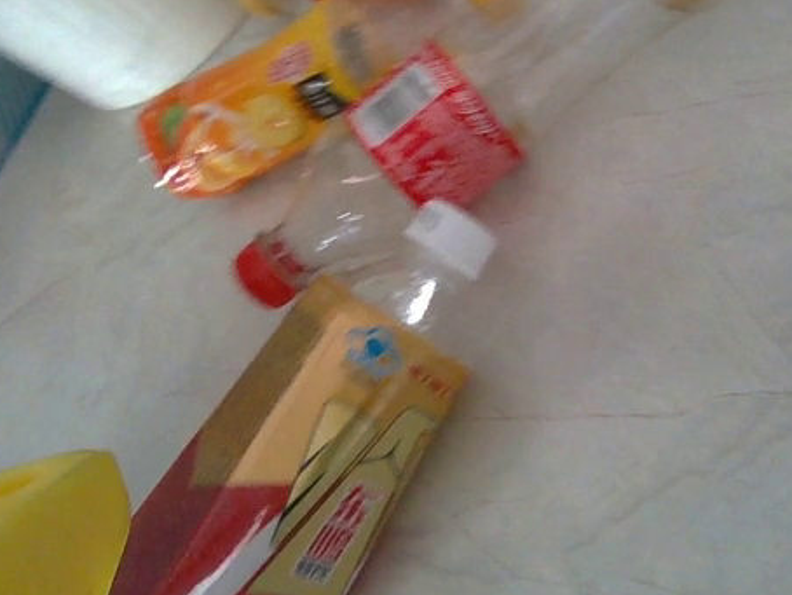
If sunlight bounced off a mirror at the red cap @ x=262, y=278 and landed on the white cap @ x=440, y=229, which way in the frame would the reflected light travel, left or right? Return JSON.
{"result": "right"}
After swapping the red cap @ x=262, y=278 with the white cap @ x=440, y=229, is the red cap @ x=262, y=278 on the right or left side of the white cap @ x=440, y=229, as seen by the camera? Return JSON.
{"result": "right"}
